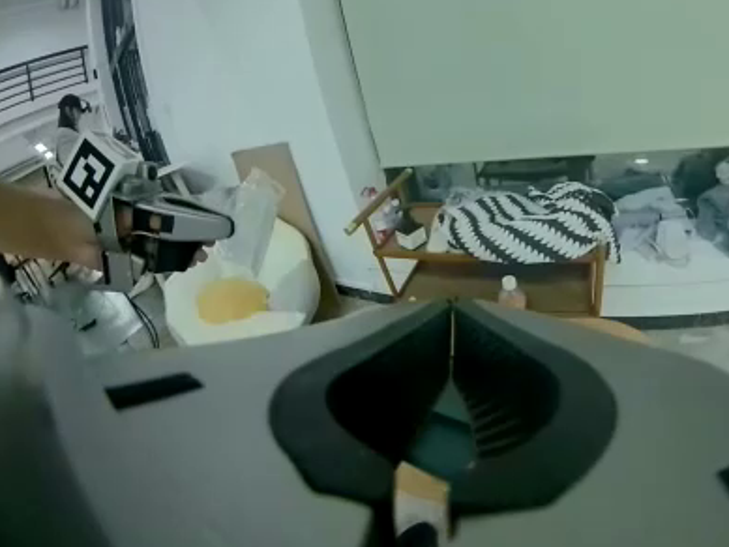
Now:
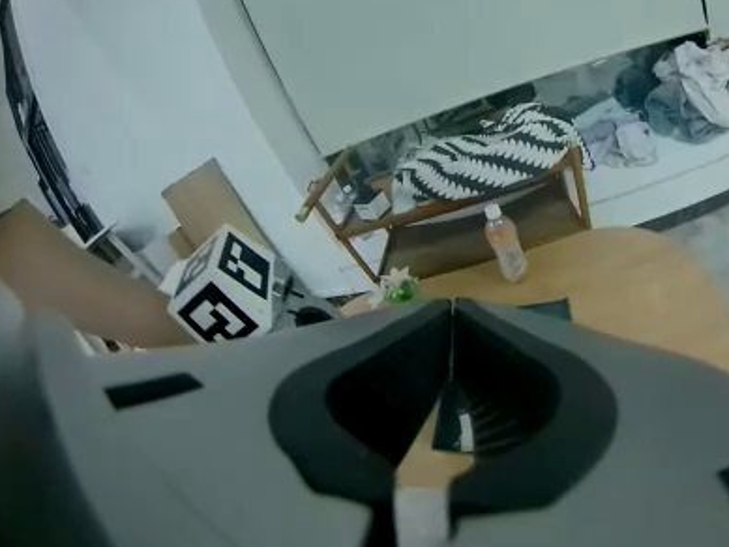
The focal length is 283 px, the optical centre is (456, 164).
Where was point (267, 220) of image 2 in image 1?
[317, 206]
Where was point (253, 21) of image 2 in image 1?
[349, 31]
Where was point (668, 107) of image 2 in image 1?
[718, 211]
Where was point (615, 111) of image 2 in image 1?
[666, 201]
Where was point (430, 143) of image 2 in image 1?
[477, 194]
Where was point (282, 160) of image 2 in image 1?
[345, 163]
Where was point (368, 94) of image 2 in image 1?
[436, 126]
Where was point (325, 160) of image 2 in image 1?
[383, 171]
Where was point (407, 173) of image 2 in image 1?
[448, 218]
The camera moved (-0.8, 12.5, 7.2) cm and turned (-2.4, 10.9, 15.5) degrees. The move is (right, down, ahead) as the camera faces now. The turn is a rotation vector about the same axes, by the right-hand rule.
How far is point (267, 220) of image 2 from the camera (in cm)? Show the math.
Same point in image 1: (317, 206)
Lens distortion: too large to triangulate
Estimated depth ≈ 115.5 cm
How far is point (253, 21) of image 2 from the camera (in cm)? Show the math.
Same point in image 1: (349, 31)
Lens distortion: too large to triangulate
Estimated depth ≈ 95.6 cm
